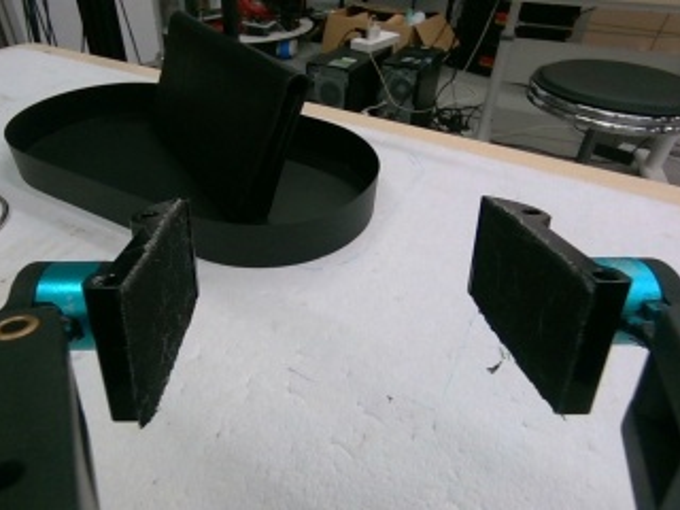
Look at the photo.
### What is the distance between the camera and the tray at column 347, row 228?
27.5 centimetres

### What is the distance between the camera and the spot at column 657, row 483?
7.2 centimetres

### What is the distance between the camera and the spot at column 606, row 349?
8.2 centimetres

### What is the distance between the camera and the spot at column 234, row 258?
25.8 centimetres

### What is the distance between the camera and the spot at column 22, row 49?
59.8 centimetres

